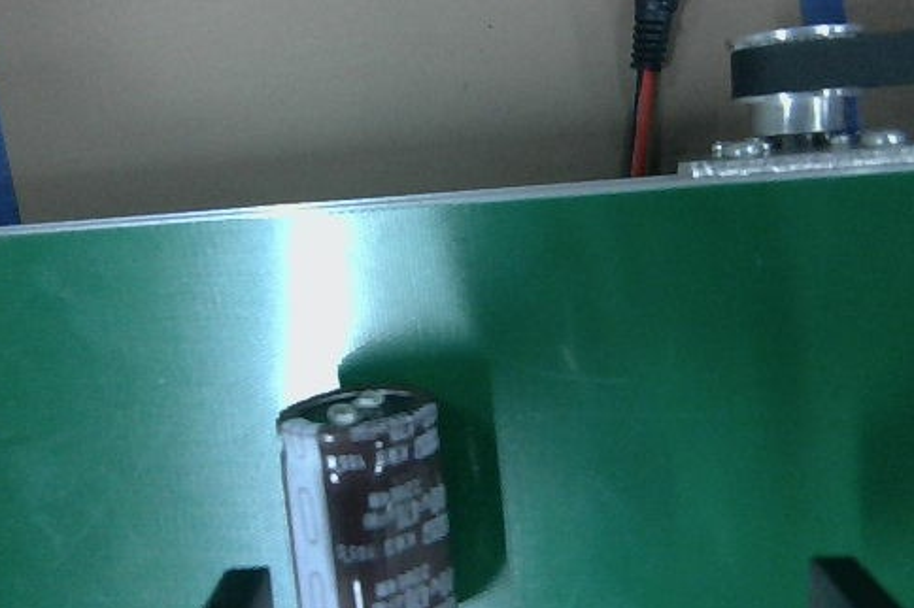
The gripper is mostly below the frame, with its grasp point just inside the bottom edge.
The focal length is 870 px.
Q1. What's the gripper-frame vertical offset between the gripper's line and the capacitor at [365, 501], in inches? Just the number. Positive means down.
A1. -0.6

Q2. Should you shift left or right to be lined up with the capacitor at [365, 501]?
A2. left

